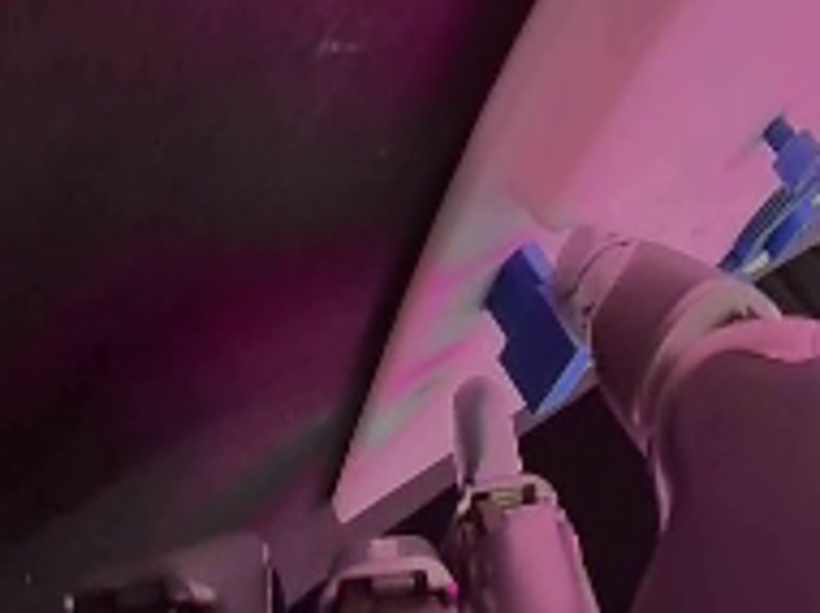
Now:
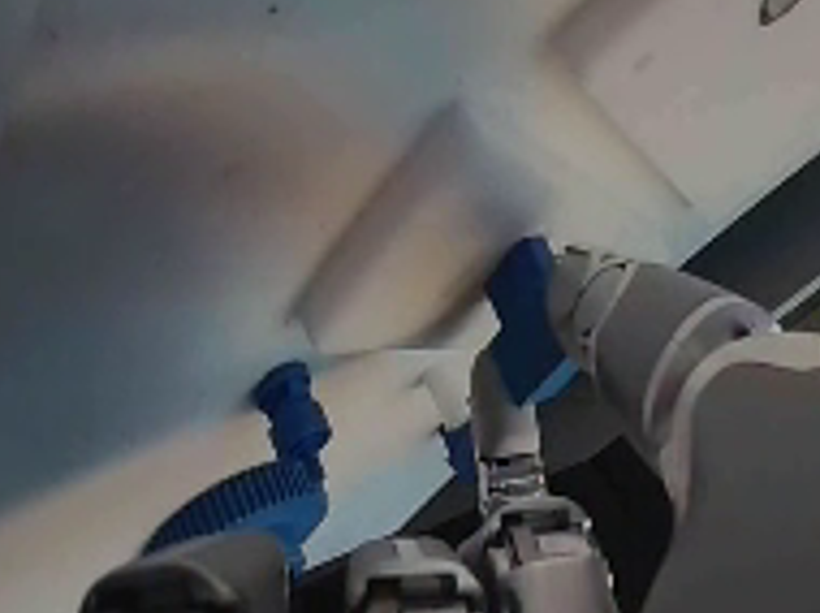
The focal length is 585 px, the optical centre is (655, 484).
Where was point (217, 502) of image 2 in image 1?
[782, 202]
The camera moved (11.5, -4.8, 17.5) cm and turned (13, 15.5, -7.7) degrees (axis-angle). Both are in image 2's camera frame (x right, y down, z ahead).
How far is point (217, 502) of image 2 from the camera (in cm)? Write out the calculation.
Match in image 1: (782, 202)
Lens distortion: too large to triangulate
Estimated depth ≈ 13.4 cm
